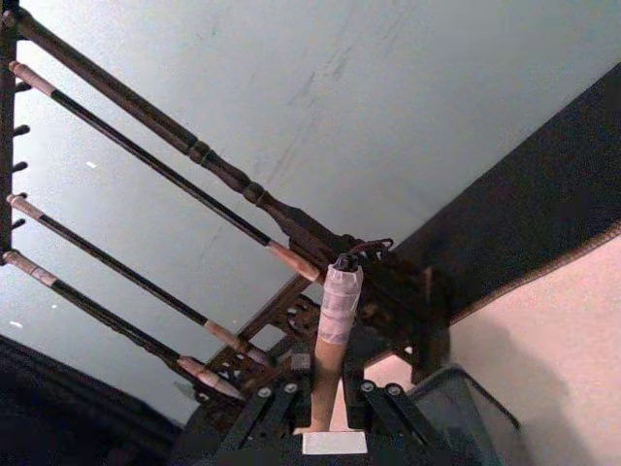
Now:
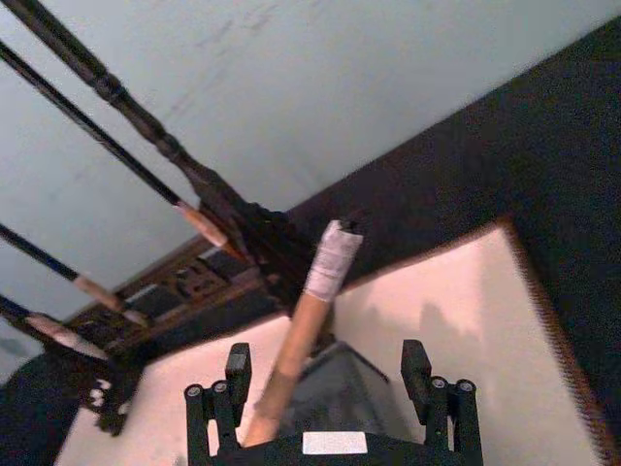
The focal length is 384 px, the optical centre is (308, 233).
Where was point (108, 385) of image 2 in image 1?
hidden
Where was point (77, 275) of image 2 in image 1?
[206, 319]
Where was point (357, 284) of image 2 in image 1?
[473, 310]
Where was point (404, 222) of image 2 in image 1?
[522, 234]
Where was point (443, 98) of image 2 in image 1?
[556, 86]
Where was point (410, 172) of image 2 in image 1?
[526, 176]
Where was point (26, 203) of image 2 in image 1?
[181, 265]
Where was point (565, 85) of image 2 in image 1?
out of view
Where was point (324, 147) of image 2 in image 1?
[427, 169]
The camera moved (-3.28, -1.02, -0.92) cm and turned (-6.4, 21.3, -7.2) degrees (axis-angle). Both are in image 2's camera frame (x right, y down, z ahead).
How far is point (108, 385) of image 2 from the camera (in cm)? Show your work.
Same point in image 1: hidden, so can't triangulate
Estimated depth ≈ 38.6 cm
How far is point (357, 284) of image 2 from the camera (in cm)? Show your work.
Same point in image 1: (473, 310)
Lens distortion: small
Corrected for the turn = (473, 310) rotated by (6.4, -21.3, 7.2) degrees = (313, 271)
Disparity in x = 313 − 357 = -44 px
Pixels from centre = 313 − 308 = 5 px
Depth = (focal length × move right − pixels from centre × move ahead) / disparity = (384 × (-3.28) − 5 × (-0.92)) / (-44) = (-1259.52 − (-4.6)) / (-44) = -1254.92 / (-44) = 28.5 cm
